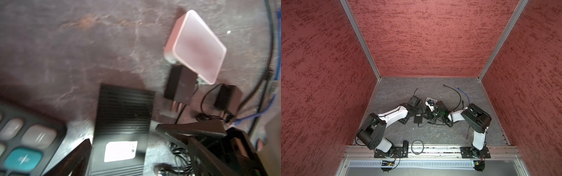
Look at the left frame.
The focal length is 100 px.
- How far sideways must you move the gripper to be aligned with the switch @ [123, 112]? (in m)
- left by 0.018 m
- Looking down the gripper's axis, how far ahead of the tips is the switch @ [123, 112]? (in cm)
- 2.8 cm
